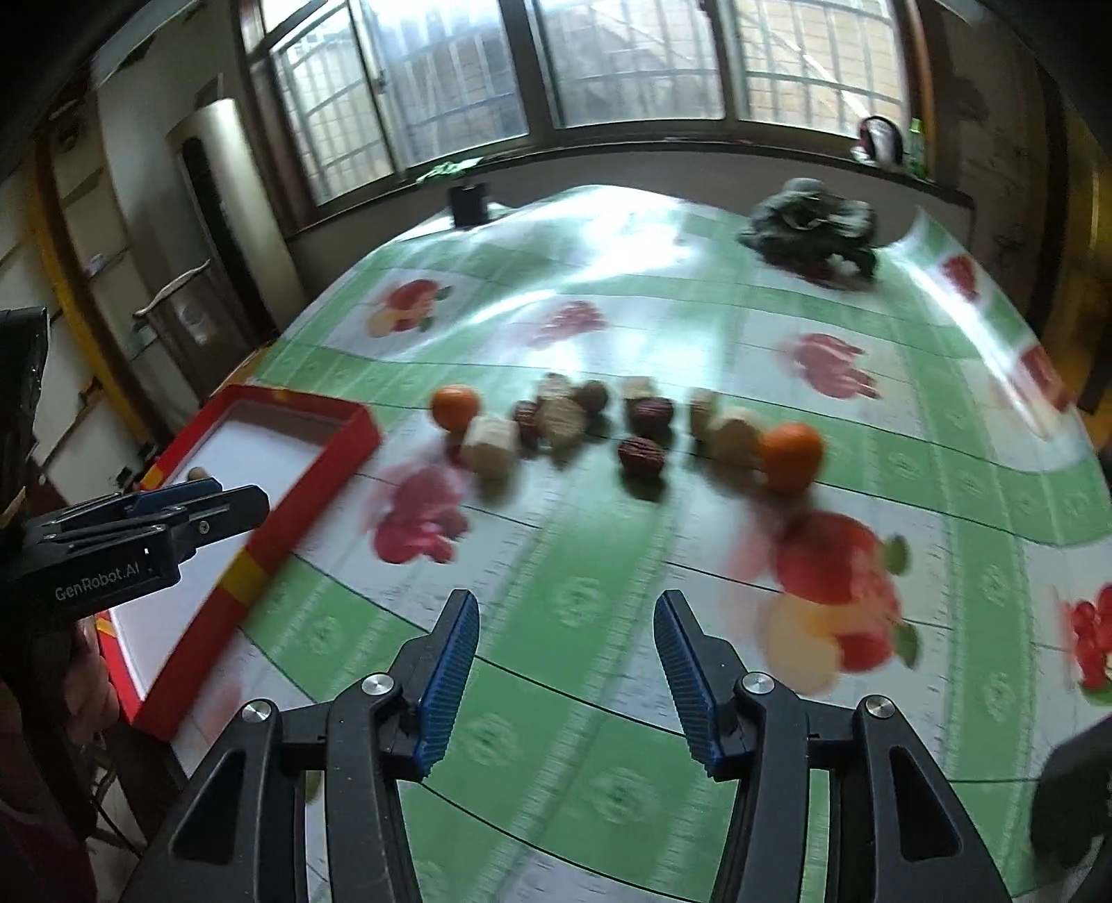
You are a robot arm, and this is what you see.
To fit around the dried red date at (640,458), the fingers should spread 2 cm.
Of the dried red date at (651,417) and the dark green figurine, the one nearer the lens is the dried red date.
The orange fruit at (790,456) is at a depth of 17 cm.
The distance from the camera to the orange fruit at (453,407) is 25 cm.
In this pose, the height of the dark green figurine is 8 cm.
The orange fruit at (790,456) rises 3 cm from the table.
